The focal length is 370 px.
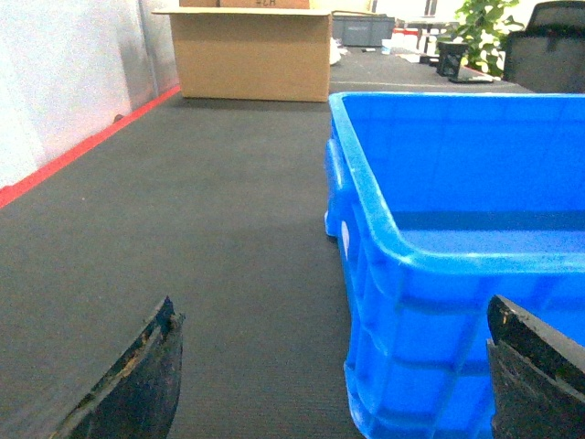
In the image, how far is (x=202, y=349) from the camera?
1.069 feet

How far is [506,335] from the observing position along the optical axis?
0.092 m

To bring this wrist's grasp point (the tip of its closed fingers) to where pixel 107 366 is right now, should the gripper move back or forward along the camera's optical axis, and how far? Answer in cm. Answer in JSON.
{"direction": "back", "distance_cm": 2.3}

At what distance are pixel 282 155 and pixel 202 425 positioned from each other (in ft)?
1.841

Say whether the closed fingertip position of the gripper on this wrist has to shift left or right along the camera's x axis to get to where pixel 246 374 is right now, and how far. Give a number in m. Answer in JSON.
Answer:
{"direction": "left", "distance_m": 0.054}

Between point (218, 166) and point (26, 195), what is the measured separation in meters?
0.303

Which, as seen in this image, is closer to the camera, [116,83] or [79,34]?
[79,34]

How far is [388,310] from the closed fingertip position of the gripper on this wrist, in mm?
103

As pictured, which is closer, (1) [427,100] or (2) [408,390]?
(2) [408,390]

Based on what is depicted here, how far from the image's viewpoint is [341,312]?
0.367 metres

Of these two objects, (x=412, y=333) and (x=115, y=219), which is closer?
(x=412, y=333)

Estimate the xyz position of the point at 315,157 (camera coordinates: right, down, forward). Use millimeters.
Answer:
(29, -141, 740)

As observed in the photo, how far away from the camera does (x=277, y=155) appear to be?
2.450 ft

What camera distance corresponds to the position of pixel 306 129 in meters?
0.892

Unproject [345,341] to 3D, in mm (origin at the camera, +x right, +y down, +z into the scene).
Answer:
(40, 103, 337)

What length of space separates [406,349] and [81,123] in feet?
2.863

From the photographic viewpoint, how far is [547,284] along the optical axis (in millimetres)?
164

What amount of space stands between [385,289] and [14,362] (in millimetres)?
324

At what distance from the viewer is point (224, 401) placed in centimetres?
28.6

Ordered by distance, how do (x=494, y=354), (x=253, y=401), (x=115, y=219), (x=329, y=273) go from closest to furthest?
1. (x=494, y=354)
2. (x=253, y=401)
3. (x=329, y=273)
4. (x=115, y=219)

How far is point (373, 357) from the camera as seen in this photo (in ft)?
0.757

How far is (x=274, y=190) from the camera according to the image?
1.982 ft

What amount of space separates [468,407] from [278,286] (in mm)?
220

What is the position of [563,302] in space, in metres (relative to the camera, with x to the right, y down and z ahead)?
(0.122, 0.035, 0.172)

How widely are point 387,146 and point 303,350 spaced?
0.269 metres

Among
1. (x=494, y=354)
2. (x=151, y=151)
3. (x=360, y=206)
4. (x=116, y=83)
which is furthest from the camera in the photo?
(x=116, y=83)

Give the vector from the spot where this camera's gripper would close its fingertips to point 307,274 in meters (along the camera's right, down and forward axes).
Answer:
(-0.002, 0.030, 0.316)
